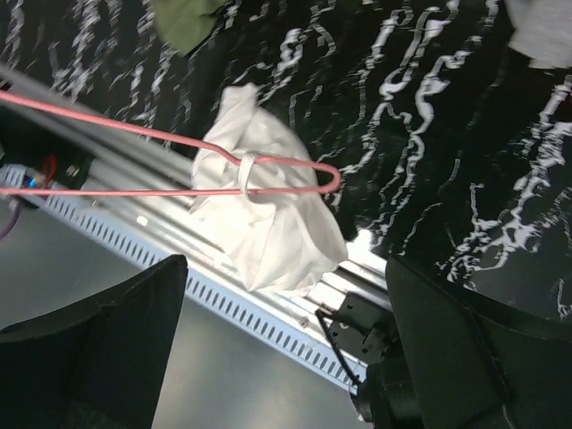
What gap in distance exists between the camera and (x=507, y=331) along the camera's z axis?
70 mm

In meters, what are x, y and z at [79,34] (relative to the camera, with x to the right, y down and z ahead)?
(-0.299, -0.262, 0.493)

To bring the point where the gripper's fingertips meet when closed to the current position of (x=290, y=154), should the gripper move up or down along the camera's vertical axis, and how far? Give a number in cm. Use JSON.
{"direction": "up", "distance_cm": 9.5}

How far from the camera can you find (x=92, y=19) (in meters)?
0.486

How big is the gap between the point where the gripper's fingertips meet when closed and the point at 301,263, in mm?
214

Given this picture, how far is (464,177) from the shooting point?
0.384 meters

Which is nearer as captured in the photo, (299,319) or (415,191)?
(415,191)

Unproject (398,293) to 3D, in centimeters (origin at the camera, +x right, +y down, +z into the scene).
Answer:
(4.1, 2.9, 13.3)

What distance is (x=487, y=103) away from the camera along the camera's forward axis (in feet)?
1.214

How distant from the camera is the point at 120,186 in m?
0.501

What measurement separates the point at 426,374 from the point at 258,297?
36.8 cm

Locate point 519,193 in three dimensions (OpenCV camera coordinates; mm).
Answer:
(247, -27, 371)

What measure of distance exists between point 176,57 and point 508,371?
19.62 inches

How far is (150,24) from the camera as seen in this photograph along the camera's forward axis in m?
0.463

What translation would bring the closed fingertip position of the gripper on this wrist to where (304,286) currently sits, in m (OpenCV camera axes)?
(0.019, 0.062, 0.271)

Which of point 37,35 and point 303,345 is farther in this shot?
point 37,35

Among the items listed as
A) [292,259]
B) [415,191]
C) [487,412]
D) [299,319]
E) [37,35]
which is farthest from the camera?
[37,35]

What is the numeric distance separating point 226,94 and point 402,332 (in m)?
0.380

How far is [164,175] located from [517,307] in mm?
464

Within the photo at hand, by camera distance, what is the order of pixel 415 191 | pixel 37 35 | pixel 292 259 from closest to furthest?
1. pixel 292 259
2. pixel 415 191
3. pixel 37 35

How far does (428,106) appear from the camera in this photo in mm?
386

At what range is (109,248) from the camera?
20.30 inches

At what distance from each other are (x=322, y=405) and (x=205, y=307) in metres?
0.202

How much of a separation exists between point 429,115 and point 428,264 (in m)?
0.169

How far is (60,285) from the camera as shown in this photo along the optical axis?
547mm

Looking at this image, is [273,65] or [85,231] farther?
[85,231]

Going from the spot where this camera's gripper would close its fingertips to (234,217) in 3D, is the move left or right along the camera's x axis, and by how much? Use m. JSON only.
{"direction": "left", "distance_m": 0.066}
